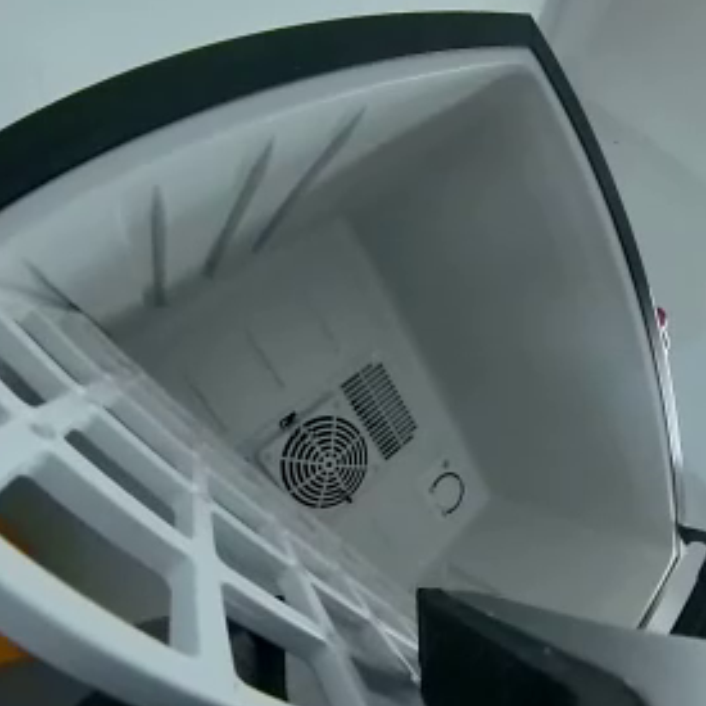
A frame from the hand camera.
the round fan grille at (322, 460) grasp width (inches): 3.1
